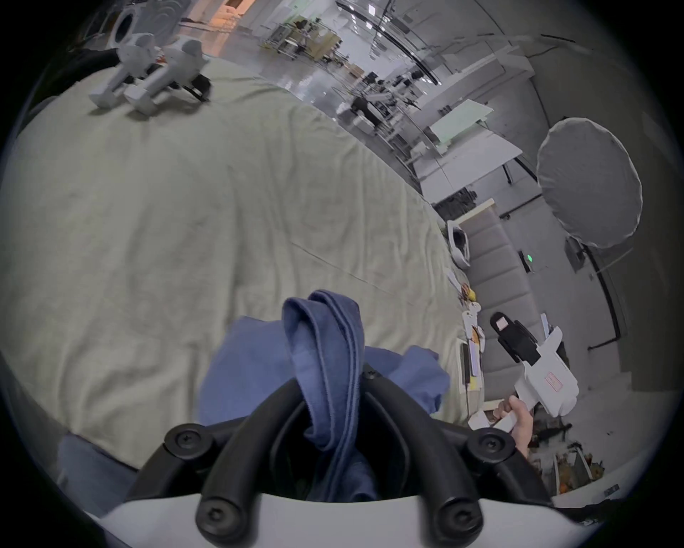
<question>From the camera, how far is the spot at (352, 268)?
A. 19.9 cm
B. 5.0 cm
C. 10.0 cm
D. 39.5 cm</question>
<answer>D</answer>
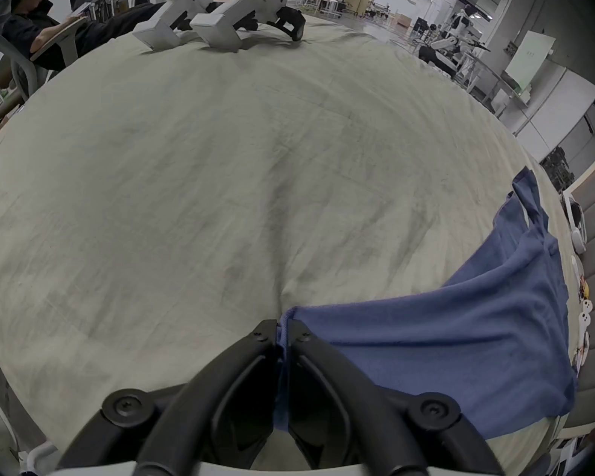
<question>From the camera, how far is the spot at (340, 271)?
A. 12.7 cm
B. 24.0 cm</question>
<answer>A</answer>
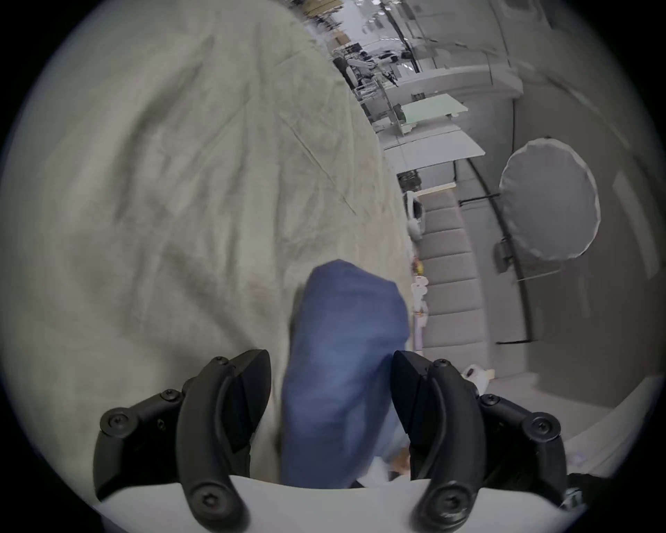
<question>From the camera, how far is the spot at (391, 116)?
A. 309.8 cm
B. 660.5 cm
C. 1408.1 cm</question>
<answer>A</answer>
